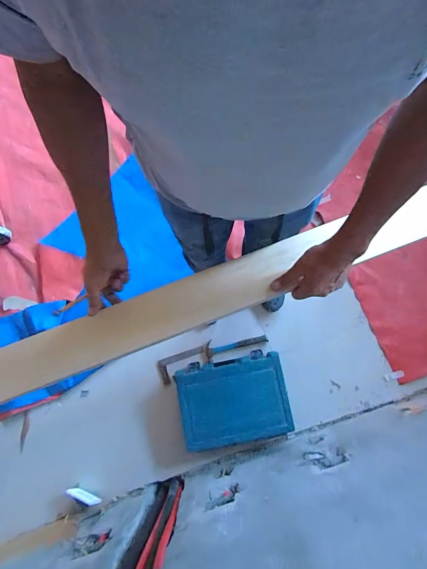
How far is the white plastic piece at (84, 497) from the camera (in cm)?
115.2
